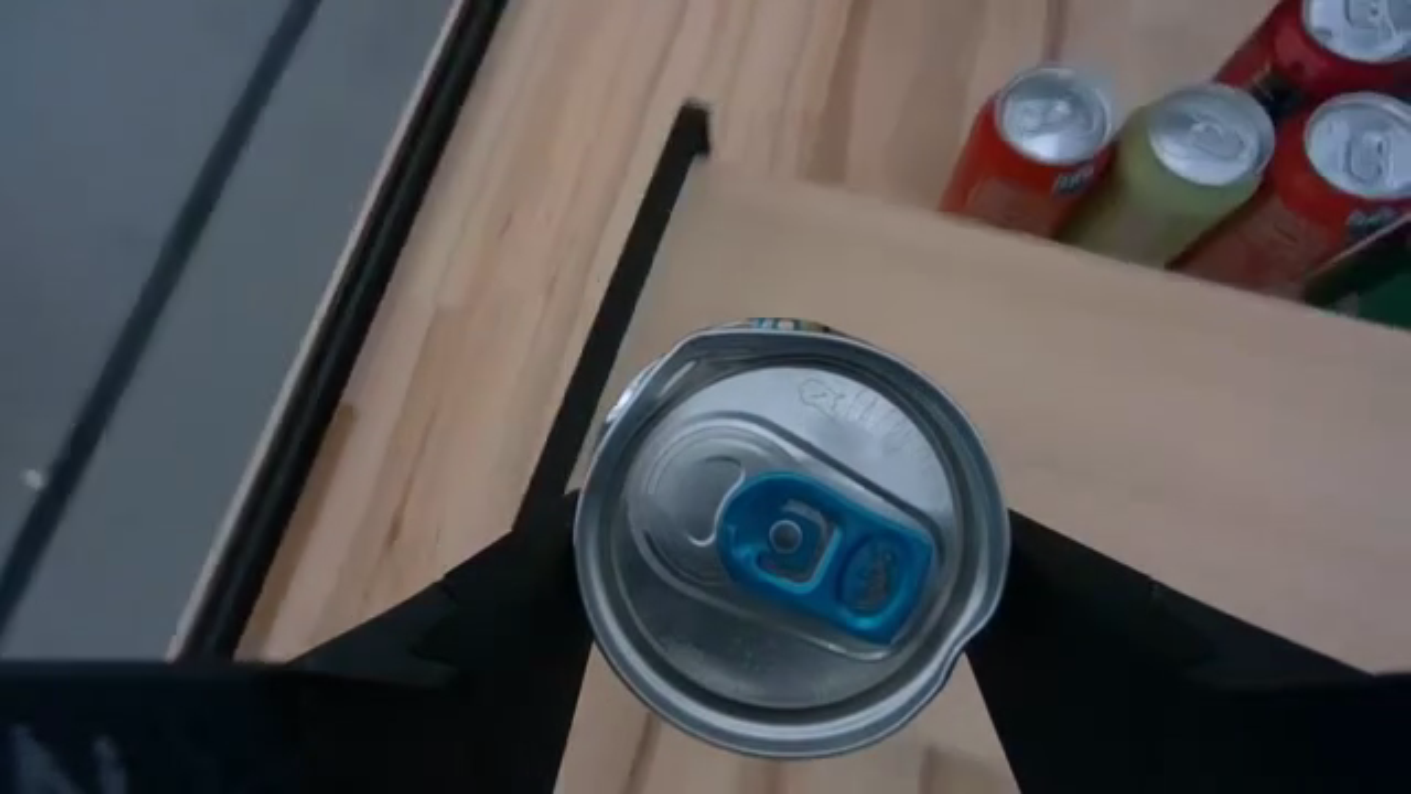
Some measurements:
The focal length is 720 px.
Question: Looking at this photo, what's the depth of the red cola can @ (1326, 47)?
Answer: 32.5 cm

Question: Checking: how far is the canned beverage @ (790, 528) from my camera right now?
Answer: 8.6 cm

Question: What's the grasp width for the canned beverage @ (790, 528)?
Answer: 5.1 cm

